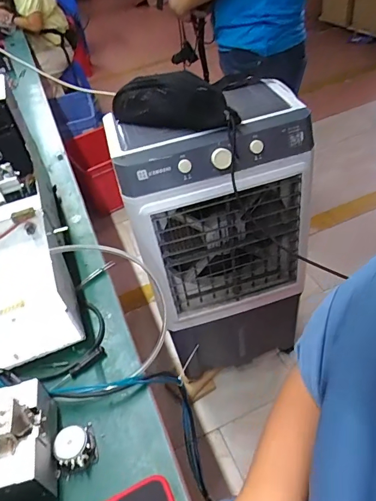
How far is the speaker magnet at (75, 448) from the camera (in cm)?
51.2
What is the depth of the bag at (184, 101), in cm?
83.5
